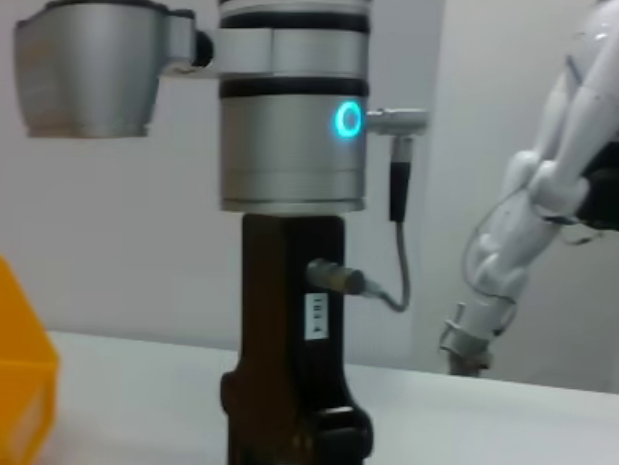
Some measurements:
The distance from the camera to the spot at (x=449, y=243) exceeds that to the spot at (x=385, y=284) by 174.9 cm.
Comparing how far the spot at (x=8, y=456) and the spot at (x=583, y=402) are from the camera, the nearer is the spot at (x=8, y=456).
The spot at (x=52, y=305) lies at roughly 84.5 cm from the camera.
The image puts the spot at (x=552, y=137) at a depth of 212.1 cm.
